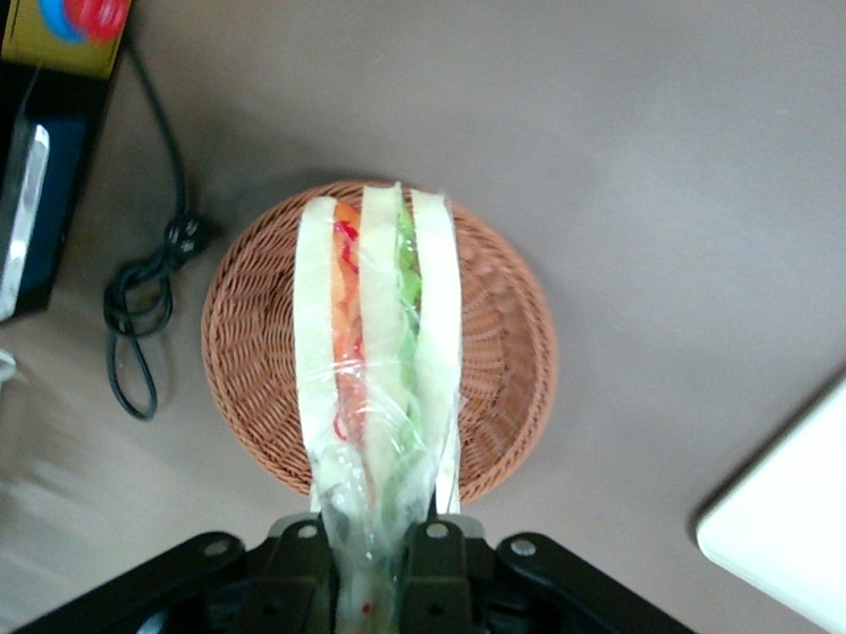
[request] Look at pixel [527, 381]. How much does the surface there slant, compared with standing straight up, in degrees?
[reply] about 22 deg
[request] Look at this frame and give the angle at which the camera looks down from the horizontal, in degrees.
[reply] about 71 deg
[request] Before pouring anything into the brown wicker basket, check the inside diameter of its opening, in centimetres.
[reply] about 26.7cm
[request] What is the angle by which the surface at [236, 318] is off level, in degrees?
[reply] about 58 deg
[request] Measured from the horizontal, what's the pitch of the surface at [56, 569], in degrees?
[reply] about 0 deg
